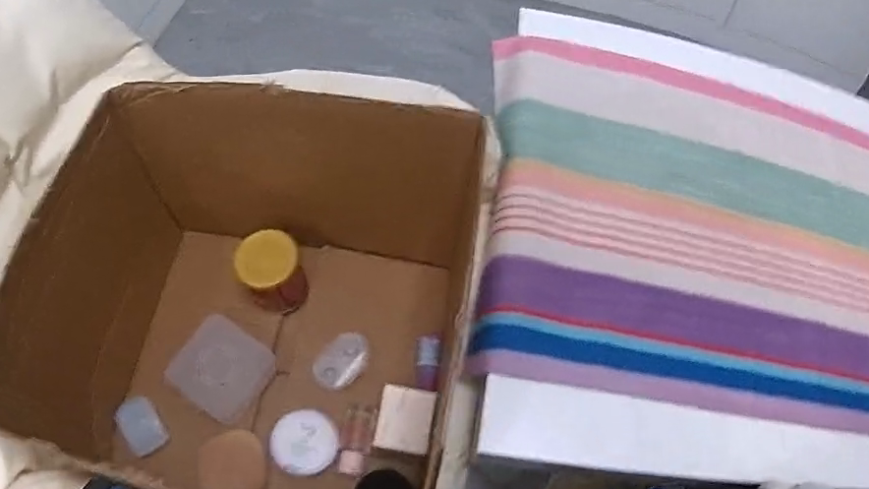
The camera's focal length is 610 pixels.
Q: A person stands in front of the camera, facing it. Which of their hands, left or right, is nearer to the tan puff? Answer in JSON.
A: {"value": "right"}
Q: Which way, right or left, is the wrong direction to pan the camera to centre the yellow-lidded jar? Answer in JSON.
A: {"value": "right"}
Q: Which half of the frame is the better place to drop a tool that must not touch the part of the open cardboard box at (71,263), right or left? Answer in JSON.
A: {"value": "right"}
